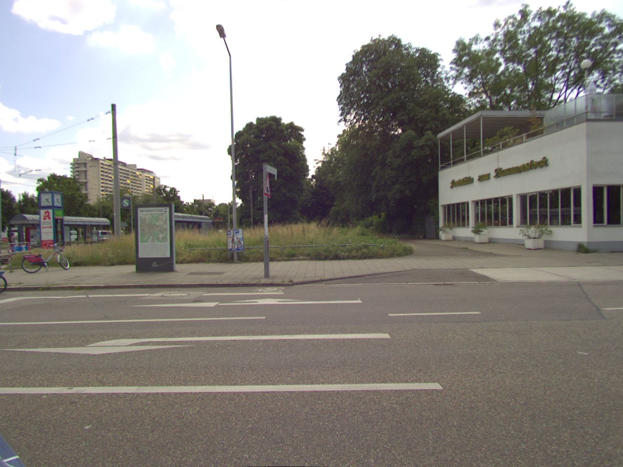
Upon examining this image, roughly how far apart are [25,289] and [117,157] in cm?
1438

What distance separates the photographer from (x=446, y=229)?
1031 inches

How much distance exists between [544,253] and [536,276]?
18.6 ft

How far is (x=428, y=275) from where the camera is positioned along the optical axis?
469 inches

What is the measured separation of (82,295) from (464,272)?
11.0 m

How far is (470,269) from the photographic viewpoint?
13.0 metres

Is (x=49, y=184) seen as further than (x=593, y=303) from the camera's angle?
Yes

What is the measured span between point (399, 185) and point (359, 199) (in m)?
6.18

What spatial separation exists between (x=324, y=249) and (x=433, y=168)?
55.0 ft

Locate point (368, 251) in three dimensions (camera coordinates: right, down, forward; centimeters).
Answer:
(227, 73, 1589)

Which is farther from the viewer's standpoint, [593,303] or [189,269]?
[189,269]

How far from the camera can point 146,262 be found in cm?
1325

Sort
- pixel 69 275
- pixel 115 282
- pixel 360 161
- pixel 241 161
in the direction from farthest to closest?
pixel 241 161
pixel 360 161
pixel 69 275
pixel 115 282

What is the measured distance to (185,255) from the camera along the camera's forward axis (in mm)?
16648

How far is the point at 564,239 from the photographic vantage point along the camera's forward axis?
16593 millimetres

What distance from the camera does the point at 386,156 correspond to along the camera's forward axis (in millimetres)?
30774

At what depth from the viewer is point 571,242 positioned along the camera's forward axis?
16.2m

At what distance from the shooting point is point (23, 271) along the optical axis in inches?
553

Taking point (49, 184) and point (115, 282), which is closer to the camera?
point (115, 282)

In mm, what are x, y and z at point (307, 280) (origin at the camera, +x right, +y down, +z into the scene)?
(-143, 1333, 11372)

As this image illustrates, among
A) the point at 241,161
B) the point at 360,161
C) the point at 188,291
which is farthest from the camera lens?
the point at 241,161

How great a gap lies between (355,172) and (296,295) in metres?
26.5

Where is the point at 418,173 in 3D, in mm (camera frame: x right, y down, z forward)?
(8125, -4483, 30233)
